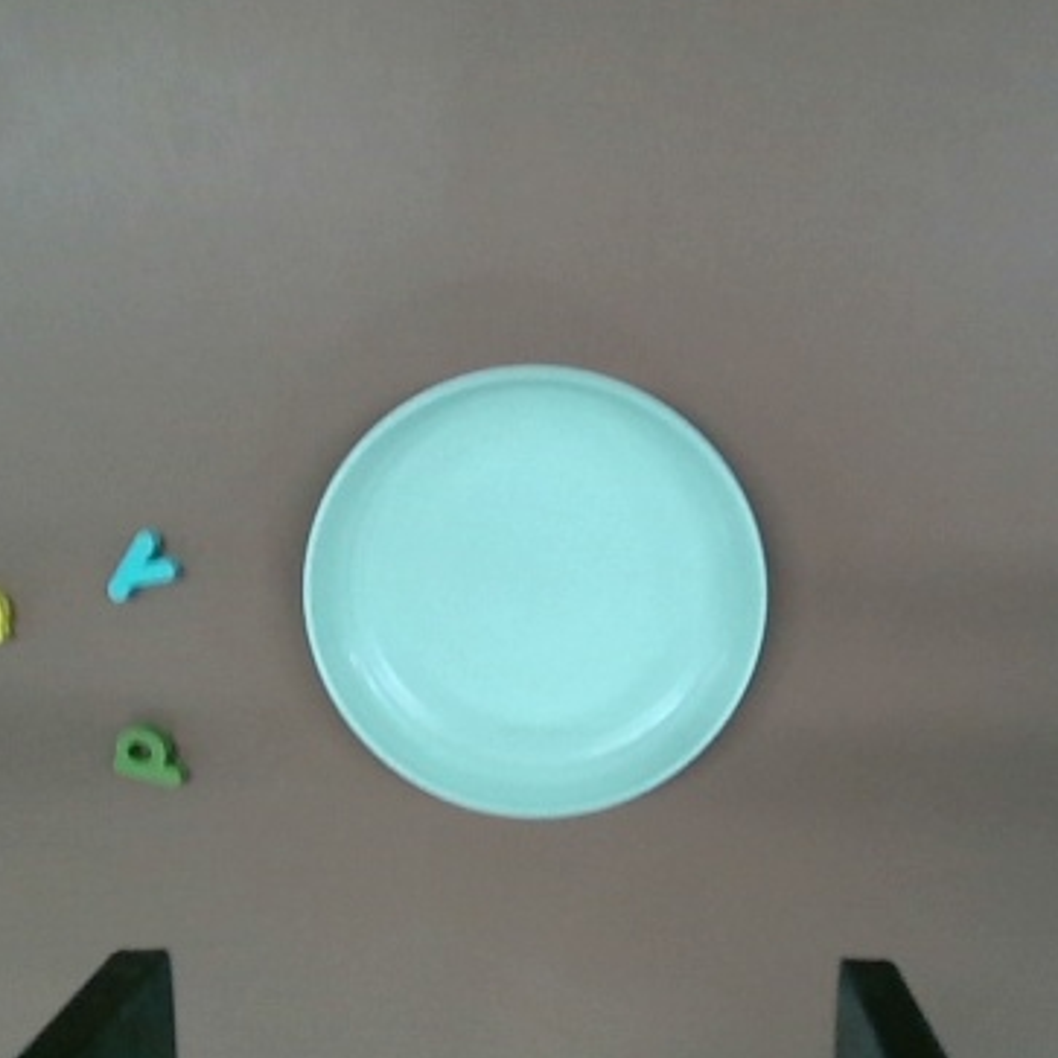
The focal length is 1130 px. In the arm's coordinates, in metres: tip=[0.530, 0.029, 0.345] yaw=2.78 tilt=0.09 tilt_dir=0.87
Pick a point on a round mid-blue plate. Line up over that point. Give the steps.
Round mid-blue plate: at (534, 566)
Where the gripper would land: (580, 554)
Gap right in the picture ≈ -0.020 m
Gap up in the picture ≈ -0.006 m
Picture right, in the arm's axes = (cos(yaw), sin(yaw)) = (cos(2.78), sin(2.78)) = (-0.935, 0.354)
Picture up, in the arm's axes = (-sin(yaw), cos(yaw)) = (-0.354, -0.935)
Move = gap right × picture right + gap up × picture up = -0.020 × (-0.935, 0.354) + (-0.006) × (-0.354, -0.935) = (0.021, -0.001) m
New position = tip + move = (0.530, 0.029) + (0.021, -0.001) = (0.551, 0.028) m
Distance to move = √(0.021² + (-0.001)²) = 0.021 m
Lined up to begin with (within 0.02 m)? 0.021 ≥ 0.02, so no
